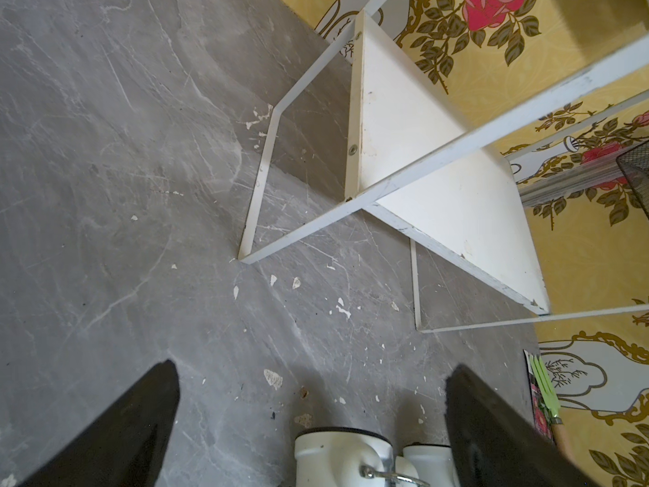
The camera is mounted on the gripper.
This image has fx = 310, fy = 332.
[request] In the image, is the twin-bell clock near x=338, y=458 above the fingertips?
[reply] no
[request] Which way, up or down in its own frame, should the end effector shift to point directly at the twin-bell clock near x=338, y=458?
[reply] down
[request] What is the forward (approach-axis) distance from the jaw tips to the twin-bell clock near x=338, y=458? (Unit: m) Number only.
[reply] 0.053
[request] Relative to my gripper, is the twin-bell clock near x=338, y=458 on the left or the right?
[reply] right
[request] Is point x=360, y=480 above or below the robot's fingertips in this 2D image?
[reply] below
